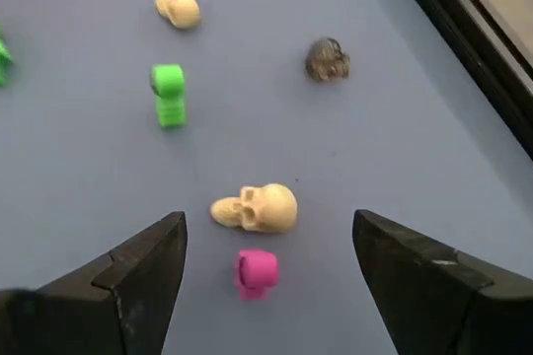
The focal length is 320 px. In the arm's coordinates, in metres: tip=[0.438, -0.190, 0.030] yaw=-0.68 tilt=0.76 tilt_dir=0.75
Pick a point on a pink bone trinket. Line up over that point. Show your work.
Pink bone trinket: pixel (256, 262)
Going straight down, the gripper lands at: (253, 246)
Error right in the picture ≈ -0.005 m
Error up in the picture ≈ -0.010 m
Picture right, in the arm's axes = (cos(yaw), sin(yaw)) = (cos(-0.68), sin(-0.68)) = (0.778, -0.629)
Picture up, in the arm's axes = (-sin(yaw), cos(yaw)) = (0.629, 0.778)
Move = error right × picture right + error up × picture up = -0.005 × (0.778, -0.629) + (-0.010) × (0.629, 0.778) = (-0.010, -0.005) m
New position = tip + move = (0.438, -0.190) + (-0.010, -0.005) = (0.428, -0.195) m
Length of the move = √((-0.010)² + (-0.005)²) = 0.011 m
Lined up to begin with (within 0.02 m)? 0.011 < 0.02, so yes
